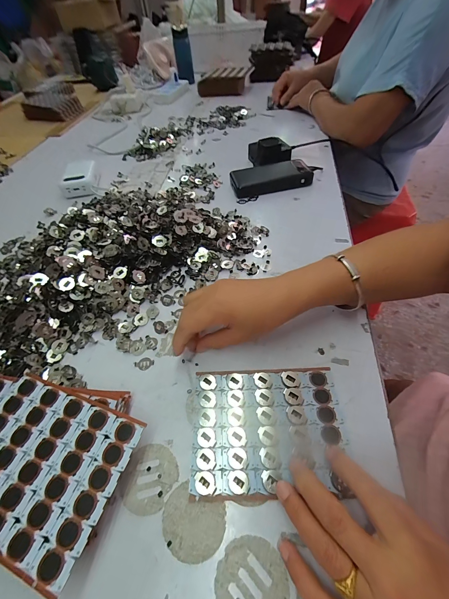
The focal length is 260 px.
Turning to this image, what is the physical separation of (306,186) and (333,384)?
1.314ft

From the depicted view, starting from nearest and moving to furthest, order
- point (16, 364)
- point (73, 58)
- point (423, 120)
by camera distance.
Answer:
point (16, 364)
point (423, 120)
point (73, 58)

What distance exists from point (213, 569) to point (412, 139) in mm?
914

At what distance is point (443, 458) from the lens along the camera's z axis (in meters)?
0.266

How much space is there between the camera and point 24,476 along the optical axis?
222 millimetres

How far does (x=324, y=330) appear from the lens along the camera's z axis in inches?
12.87

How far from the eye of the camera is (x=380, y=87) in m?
0.524

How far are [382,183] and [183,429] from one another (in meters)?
0.828

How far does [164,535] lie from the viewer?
220 mm

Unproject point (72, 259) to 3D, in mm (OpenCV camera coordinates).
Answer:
(-208, -55, 362)

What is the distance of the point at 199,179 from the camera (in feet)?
1.852

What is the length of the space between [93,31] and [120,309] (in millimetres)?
1588

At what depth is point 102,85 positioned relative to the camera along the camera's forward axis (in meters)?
1.089

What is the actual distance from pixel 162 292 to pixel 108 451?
8.22 inches

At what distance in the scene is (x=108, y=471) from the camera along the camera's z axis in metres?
0.218

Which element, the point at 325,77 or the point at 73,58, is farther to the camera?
the point at 73,58

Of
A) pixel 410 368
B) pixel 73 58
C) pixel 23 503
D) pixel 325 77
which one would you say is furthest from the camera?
pixel 73 58

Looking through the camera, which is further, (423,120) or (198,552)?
(423,120)

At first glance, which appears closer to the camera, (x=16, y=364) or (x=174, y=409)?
(x=174, y=409)

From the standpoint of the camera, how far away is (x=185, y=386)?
0.971 ft

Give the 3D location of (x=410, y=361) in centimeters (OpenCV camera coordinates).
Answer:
(77.4, 25.7, 109.9)

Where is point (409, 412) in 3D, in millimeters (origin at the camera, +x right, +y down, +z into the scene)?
(241, 148, 344)

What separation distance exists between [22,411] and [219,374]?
0.644ft
